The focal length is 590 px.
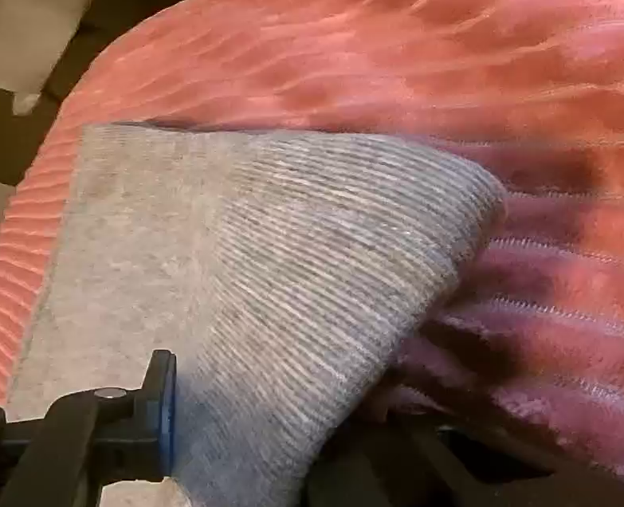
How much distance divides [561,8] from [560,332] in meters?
0.07

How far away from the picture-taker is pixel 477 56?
152 millimetres

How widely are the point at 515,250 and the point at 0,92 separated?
59.73 inches

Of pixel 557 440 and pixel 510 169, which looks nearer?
pixel 557 440

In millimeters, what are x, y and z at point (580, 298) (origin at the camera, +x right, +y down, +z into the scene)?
(54, 9, 110)

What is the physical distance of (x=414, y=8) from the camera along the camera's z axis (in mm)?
179

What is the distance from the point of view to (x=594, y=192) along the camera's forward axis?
115 millimetres

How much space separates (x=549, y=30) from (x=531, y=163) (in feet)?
0.11

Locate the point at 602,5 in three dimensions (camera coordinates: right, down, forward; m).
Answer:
(0.070, -0.055, 0.118)

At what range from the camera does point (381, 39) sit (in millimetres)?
190

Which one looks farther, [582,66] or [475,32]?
[475,32]

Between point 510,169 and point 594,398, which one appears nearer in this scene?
point 594,398

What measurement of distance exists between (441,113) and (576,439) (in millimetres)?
93

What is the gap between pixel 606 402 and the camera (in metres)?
0.10

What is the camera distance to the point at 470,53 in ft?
0.51

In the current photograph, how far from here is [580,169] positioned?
0.389ft

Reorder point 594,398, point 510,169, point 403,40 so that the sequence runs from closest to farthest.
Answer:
1. point 594,398
2. point 510,169
3. point 403,40

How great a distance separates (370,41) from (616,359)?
0.14 m

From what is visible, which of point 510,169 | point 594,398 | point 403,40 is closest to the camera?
point 594,398

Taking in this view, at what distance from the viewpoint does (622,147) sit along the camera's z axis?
0.11 metres

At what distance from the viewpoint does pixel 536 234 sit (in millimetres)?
124

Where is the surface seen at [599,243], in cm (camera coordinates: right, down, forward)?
(5.9, -0.2, 11.1)
